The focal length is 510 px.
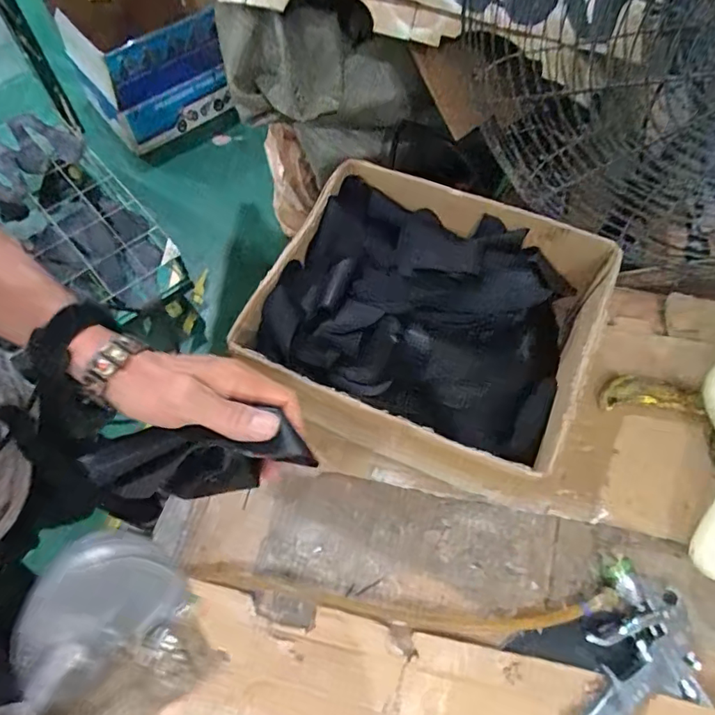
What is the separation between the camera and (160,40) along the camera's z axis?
5.280 ft

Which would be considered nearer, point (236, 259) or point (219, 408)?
point (219, 408)

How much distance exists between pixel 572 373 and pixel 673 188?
430 millimetres

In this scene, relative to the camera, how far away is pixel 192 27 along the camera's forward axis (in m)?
1.652

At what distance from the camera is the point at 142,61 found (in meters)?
1.595

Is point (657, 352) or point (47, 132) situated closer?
point (657, 352)

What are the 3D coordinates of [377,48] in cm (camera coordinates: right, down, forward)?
(3.2, -51.0, 84.3)

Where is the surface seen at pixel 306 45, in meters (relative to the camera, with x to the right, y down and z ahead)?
(-0.085, -0.517, 0.844)

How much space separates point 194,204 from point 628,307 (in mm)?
1572

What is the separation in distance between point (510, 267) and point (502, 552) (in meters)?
0.304

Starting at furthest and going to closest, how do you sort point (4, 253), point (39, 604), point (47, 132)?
point (47, 132) > point (4, 253) > point (39, 604)

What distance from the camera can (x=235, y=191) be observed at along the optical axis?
5.873ft

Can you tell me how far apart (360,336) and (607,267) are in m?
0.271

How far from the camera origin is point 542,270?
1.814 feet

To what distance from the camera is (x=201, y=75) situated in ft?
5.583

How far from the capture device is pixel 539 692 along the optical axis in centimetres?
48.5

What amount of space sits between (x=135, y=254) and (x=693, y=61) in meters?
1.302

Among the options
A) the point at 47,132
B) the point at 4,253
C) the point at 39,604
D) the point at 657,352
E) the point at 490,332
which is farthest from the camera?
the point at 47,132

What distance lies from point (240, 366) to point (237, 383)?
1.4 centimetres

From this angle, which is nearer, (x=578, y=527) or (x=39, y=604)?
(x=39, y=604)

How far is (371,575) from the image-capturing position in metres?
0.536

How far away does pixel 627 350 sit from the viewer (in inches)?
25.14

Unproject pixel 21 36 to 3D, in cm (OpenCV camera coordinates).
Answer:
(-88.0, -84.0, 133.7)
